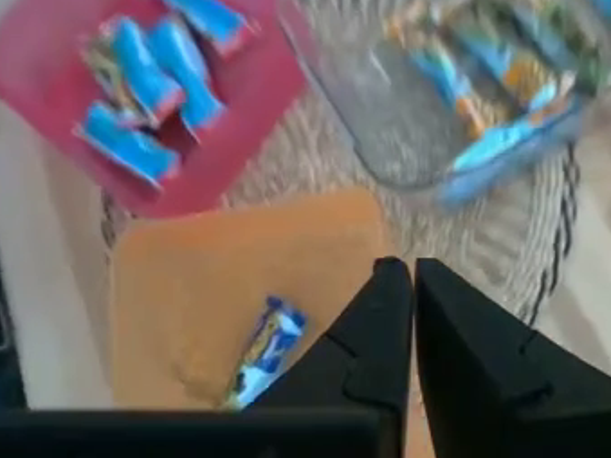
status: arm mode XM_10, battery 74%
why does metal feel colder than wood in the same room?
metal conducts heat away from your skin faster than wood does.
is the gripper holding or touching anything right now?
nothing clearly visible in its grip
Is the camera closer to the surface at (500, 431) than to the surface at (127, 168)? Return JSON.
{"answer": true}
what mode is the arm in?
XM_10
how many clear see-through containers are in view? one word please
one
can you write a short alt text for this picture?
a blurry view from above of a dark gripper over a table with small wrapped items and a few containers.
